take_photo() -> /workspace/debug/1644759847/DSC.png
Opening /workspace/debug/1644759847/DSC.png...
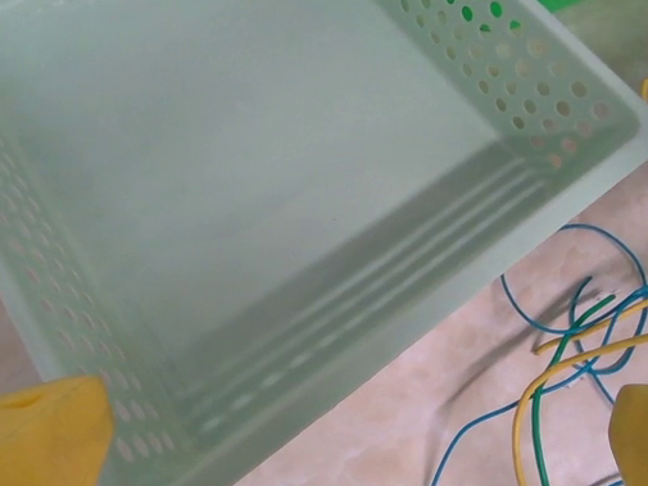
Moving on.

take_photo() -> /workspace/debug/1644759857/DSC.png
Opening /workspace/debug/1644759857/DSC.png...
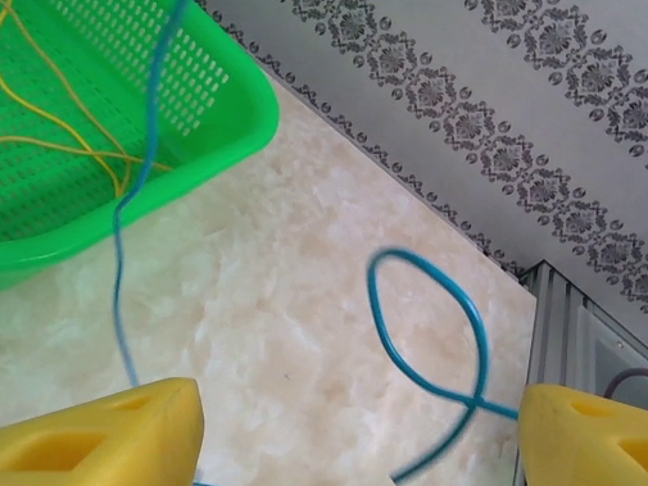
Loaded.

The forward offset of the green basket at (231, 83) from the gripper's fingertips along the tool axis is 319 mm.
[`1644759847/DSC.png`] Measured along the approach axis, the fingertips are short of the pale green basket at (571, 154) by 183 mm.
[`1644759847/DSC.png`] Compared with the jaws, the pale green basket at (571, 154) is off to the right.
